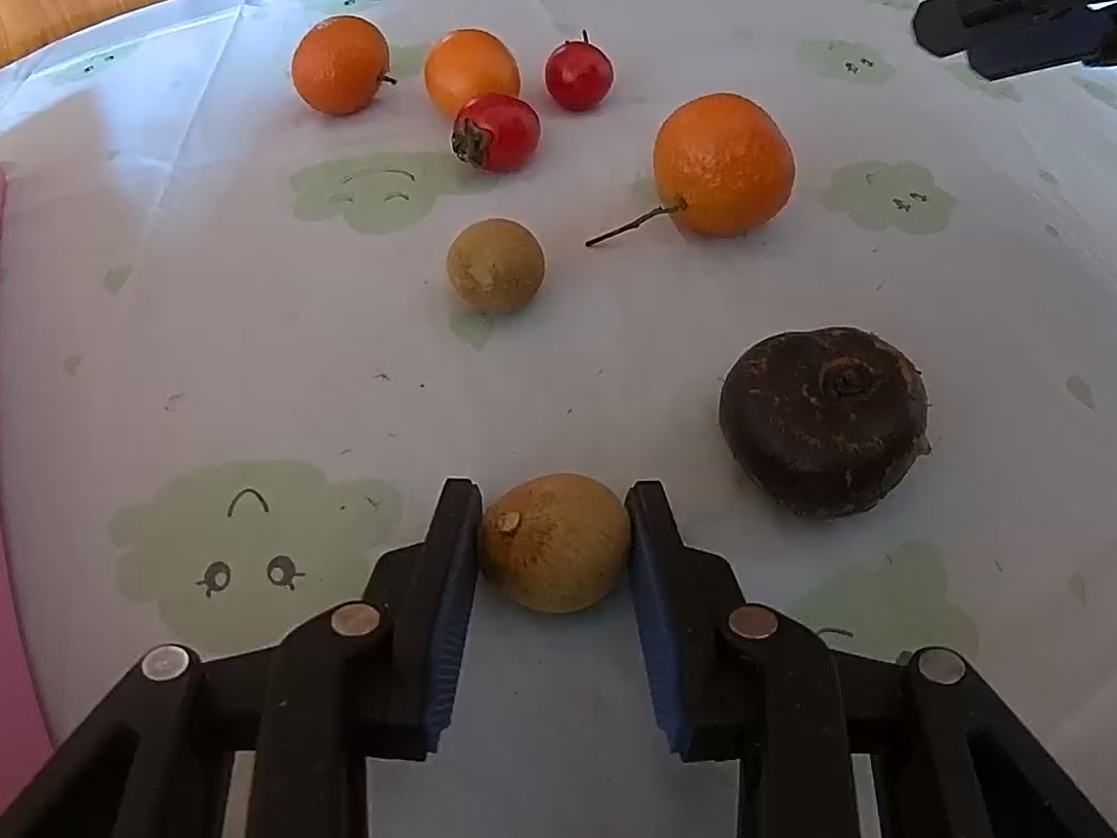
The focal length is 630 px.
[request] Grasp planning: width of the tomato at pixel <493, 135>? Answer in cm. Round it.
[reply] 3
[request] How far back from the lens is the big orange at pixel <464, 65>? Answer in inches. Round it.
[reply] 8
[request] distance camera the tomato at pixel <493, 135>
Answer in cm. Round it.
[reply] 19
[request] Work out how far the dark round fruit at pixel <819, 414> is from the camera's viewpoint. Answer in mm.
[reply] 115
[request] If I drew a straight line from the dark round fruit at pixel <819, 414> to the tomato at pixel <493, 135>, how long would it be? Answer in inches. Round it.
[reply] 5
